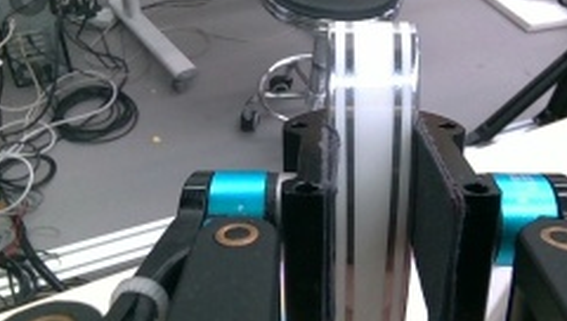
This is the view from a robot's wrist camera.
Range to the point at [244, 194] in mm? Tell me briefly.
Roughly 86mm.
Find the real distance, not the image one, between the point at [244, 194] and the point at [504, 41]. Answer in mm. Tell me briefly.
Looks like 2084mm.
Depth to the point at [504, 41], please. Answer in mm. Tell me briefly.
Estimated at 1921mm.
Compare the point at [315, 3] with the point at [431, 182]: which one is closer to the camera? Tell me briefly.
The point at [431, 182], by the look of it.
